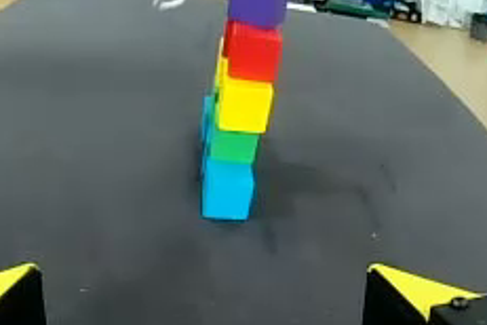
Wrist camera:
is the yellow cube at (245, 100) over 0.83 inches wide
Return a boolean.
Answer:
True
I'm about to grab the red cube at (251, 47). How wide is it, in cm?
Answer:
3.4 centimetres
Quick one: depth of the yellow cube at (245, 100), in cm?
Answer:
27.7 centimetres
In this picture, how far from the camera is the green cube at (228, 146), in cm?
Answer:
28.8 centimetres
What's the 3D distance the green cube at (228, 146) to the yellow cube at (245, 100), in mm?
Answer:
33 millimetres
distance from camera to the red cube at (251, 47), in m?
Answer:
0.269 metres
